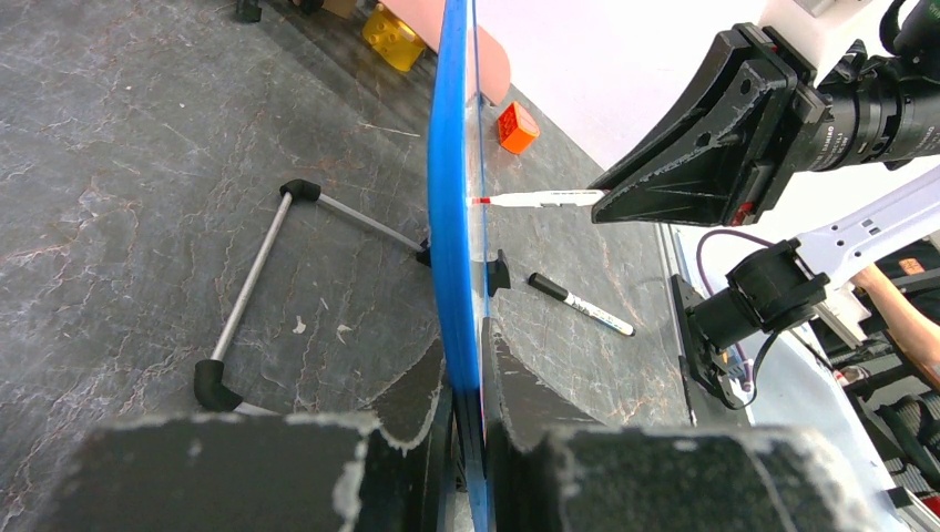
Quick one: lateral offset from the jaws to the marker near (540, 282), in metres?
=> 0.057 metres right
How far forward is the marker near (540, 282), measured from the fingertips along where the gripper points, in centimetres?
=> about 17.7 centimetres
